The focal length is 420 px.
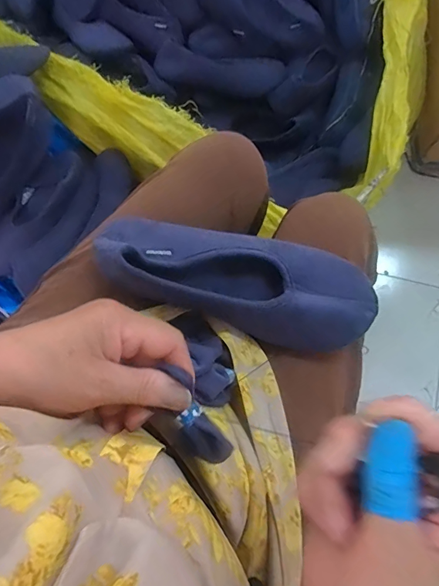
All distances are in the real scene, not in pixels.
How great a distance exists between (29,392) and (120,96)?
0.58 metres

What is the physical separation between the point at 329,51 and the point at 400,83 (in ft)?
0.62

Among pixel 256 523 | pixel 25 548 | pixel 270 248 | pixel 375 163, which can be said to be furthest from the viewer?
pixel 375 163

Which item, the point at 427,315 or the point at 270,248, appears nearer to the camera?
the point at 270,248

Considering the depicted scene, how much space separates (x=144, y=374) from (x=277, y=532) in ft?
0.55

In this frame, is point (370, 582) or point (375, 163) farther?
point (375, 163)

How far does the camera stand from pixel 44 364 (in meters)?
0.23

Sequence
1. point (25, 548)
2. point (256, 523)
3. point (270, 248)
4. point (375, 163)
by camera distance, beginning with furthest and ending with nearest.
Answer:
point (375, 163)
point (270, 248)
point (256, 523)
point (25, 548)

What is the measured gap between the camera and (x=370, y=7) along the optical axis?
782mm

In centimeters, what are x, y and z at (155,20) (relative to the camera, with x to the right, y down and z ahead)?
(-13.3, -56.5, 86.9)

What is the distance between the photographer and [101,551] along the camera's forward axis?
169 millimetres

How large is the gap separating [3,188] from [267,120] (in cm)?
52.4

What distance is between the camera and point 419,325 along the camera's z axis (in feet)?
3.00

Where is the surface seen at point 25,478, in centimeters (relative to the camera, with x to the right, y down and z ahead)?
(-8.1, 7.8, 17.6)

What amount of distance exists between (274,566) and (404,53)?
31.98 inches

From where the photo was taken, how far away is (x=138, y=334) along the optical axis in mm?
256

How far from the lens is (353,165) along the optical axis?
822mm

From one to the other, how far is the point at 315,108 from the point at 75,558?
897mm

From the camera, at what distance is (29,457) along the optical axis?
0.18 m

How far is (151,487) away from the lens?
24.4 centimetres

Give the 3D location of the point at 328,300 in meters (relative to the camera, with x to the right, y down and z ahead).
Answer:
(0.095, 0.007, 0.362)

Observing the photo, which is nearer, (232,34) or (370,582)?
(370,582)

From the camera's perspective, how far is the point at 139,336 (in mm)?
257
